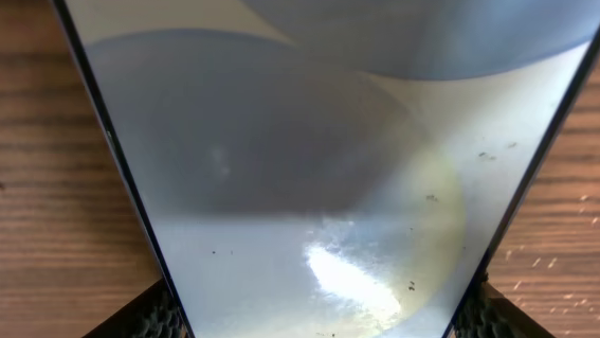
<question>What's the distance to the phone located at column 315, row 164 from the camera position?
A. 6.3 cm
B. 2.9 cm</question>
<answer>A. 6.3 cm</answer>
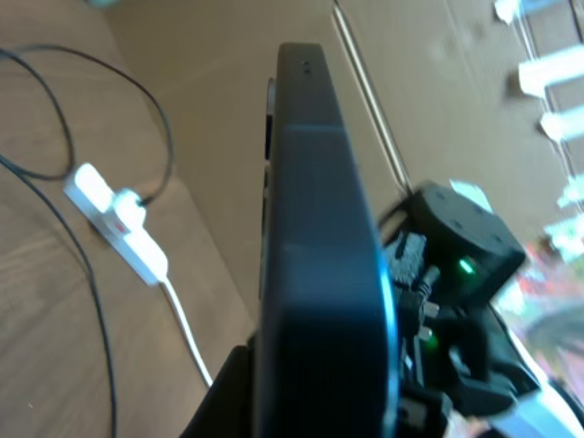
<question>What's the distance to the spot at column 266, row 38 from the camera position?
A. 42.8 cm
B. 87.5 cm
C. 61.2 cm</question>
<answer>B. 87.5 cm</answer>
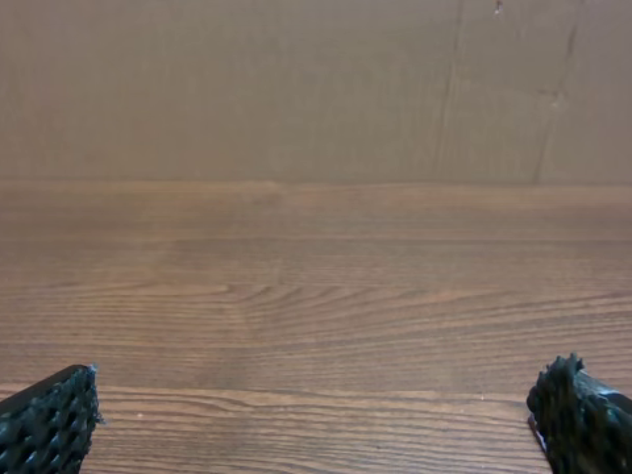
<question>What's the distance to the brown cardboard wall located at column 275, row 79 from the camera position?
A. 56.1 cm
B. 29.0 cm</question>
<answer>A. 56.1 cm</answer>
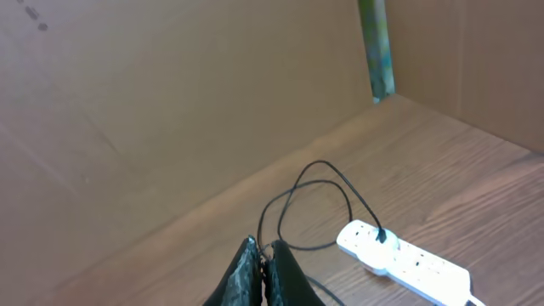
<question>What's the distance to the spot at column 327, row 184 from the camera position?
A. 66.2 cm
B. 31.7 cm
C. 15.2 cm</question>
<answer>A. 66.2 cm</answer>
